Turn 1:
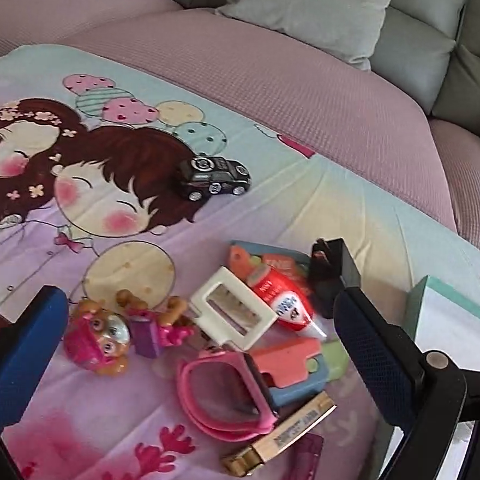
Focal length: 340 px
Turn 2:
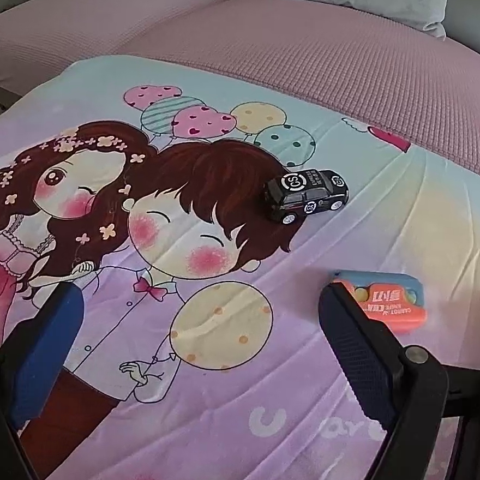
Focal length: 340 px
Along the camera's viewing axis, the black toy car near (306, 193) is 239 mm out.
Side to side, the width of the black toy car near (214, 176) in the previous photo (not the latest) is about 33 mm.
